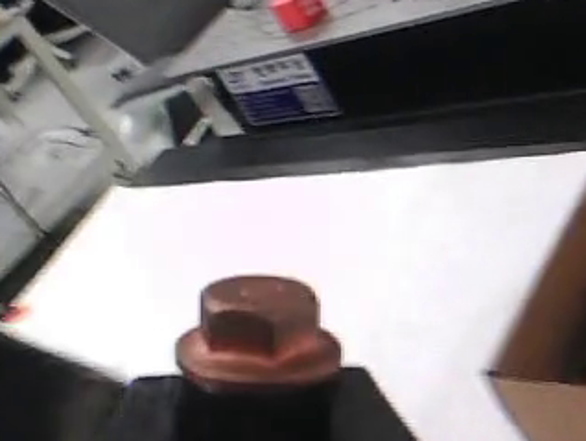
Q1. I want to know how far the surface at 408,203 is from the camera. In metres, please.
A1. The camera is 0.605 m from the surface at 408,203.

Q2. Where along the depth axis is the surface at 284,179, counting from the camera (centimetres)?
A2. Looks like 72.3 cm.

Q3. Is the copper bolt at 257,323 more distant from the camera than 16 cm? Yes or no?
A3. no

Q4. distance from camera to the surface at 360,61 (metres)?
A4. It's 0.705 m away.

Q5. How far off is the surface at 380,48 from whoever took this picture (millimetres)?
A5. Close to 684 mm.

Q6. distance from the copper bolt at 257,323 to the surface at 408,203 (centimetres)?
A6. Straight line: 51.5 cm.

